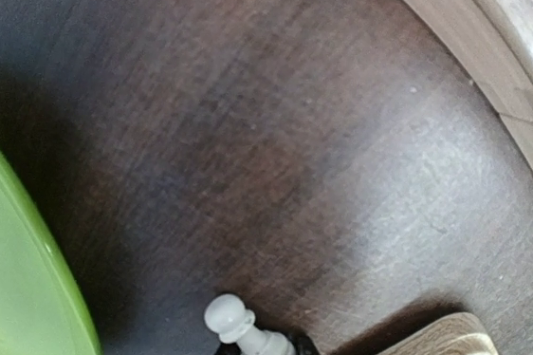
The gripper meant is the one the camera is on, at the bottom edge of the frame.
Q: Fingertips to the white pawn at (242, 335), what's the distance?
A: 18 mm.
